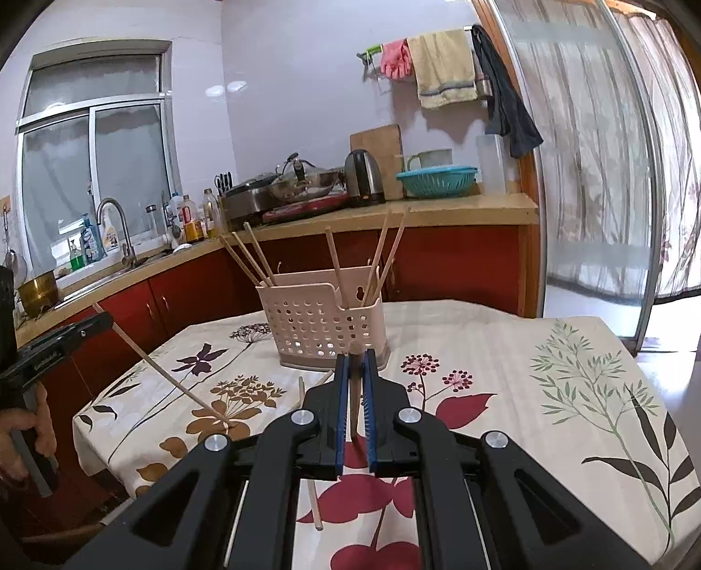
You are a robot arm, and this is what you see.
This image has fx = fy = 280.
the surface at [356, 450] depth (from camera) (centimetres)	26.3
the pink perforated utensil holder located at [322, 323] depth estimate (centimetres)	39.0
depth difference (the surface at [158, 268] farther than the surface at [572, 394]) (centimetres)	59.4
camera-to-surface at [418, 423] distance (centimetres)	7.1
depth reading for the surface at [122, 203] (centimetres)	122.3
